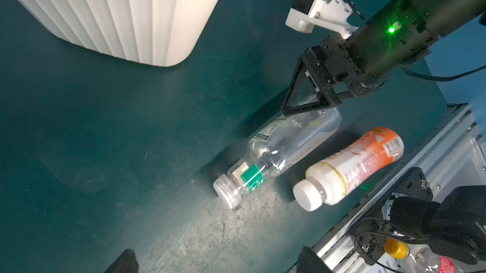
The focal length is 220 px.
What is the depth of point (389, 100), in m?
0.424
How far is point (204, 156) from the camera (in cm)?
31.4
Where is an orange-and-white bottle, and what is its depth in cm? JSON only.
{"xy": [334, 176], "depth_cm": 29.2}
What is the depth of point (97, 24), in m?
0.201
